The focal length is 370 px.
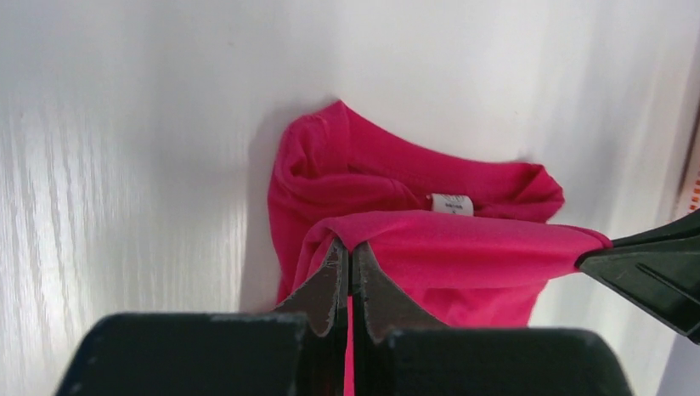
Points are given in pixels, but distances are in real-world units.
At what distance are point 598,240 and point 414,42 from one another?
18.6 centimetres

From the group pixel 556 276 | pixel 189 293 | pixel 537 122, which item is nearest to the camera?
pixel 189 293

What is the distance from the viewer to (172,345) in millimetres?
33

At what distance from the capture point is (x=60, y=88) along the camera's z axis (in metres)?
0.14

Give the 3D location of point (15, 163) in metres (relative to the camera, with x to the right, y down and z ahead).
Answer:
(-0.125, -0.013, 0.137)

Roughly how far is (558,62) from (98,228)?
0.32 metres

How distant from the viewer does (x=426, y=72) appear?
222 millimetres

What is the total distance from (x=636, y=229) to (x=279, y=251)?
444 mm

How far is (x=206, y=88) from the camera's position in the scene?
164mm

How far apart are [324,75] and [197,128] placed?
0.07 metres

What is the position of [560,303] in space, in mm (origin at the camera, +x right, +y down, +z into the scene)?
(217, 109, 372)

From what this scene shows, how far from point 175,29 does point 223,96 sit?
0.105ft

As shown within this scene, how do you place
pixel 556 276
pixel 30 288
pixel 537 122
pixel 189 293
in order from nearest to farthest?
1. pixel 30 288
2. pixel 189 293
3. pixel 556 276
4. pixel 537 122

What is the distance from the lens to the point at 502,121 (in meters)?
0.27

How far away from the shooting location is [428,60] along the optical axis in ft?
0.72

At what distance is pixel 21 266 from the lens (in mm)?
144

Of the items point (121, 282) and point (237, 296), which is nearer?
point (121, 282)

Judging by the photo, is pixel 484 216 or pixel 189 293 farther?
pixel 484 216

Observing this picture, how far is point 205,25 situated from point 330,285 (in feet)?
0.42

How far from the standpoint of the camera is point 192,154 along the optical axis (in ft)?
0.55

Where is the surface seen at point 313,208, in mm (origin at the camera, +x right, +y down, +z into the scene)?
(-19, 5, 189)

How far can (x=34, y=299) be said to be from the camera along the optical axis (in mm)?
149

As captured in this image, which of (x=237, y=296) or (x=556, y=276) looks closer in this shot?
(x=237, y=296)
